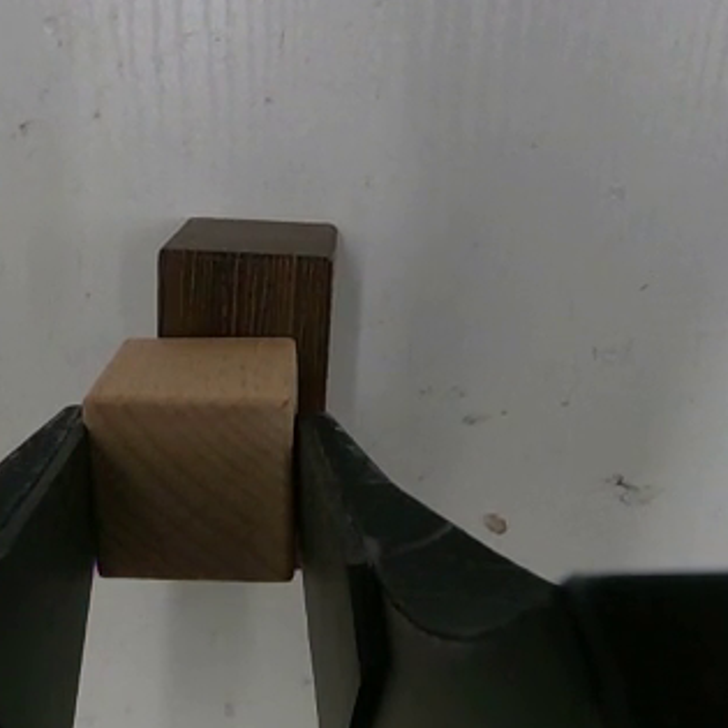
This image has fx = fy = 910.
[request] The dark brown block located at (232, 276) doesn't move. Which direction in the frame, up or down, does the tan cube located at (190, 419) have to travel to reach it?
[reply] Up
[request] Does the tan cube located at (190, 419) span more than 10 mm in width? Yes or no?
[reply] Yes
